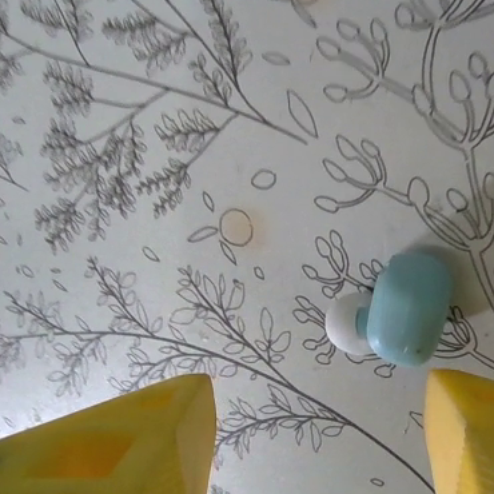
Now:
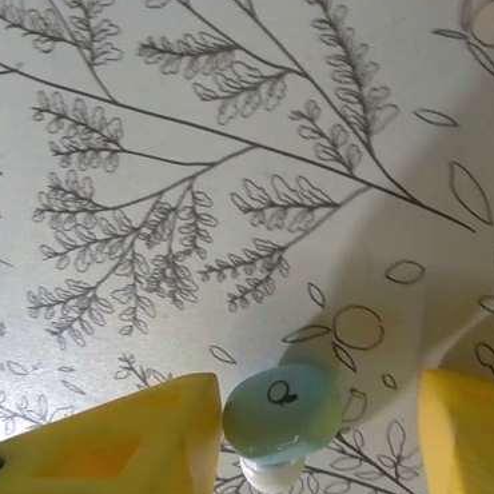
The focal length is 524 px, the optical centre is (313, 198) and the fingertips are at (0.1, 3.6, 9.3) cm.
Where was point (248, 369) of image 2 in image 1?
[167, 265]
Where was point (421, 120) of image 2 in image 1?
[266, 61]
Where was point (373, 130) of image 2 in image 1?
[238, 71]
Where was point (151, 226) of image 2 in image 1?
[108, 154]
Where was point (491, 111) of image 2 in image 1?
[310, 50]
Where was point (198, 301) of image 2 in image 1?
[135, 210]
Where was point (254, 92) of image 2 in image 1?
[167, 51]
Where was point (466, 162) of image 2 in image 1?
[297, 90]
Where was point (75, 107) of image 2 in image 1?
[66, 71]
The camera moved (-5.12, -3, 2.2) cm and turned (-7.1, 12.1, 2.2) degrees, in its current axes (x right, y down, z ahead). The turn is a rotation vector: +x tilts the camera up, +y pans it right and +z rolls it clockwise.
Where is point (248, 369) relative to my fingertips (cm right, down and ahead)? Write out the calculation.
Match in image 1: (167, 265)
Lens distortion: small
Without the rotation = (167, 265) rotated by (7.1, -12.1, -2.2) degrees = (42, 211)
Shift in x = 42 - 248 = -206 px
Pixels from centre = 42 - 313 = -271 px
Depth = (focal length × move right - pixels from centre × move ahead) / shift = (524 × (-5.12) - (-271) × 2.2) / (-206) = (-2682.88 - (-596.2)) / (-206) = -2086.68 / (-206) = 10.1 cm
Right of the camera = (x - centre x) × depth / focal length = (248 - 313) × 10.1 / 524 = -1.3 cm
Down from the camera = (y - centre y) × depth / focal length = (369 - 198) × 10.1 / 524 = 3.3 cm
From the fingertips = (right, down, depth) - fingertips = (-1.3, 3.3, 10.1) - (0.1, 3.6, 9.3) = (-1.4, -0.3, 0.8) cm
Between the fingers? maybe
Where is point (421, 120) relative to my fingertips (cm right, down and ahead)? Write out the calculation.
Match in image 1: (266, 61)
Lens distortion: small
Without the rotation = (266, 61) rotated by (7.1, -12.1, -2.2) degrees = (139, -15)
Shift in x = 139 - 421 = -282 px
Pixels from centre = 139 - 313 = -174 px
Depth = (focal length × move right - pixels from centre × move ahead) / shift = (524 × (-5.12) - (-174) × 2.2) / (-282) = (-2682.88 - (-382.8)) / (-282) = -2300.08 / (-282) = 8.2 cm
Right of the camera = (x - centre x) × depth / focal length = (421 - 313) × 8.2 / 524 = 1.7 cm
Down from the camera = (y - centre y) × depth / focal length = (120 - 198) × 8.2 / 524 = -1.2 cm
From the fingertips = (right, down, depth) - fingertips = (1.7, -1.2, 8.2) - (0.1, 3.6, 9.3) = (1.6, -4.8, -1.1) cm
Between the fingers? no
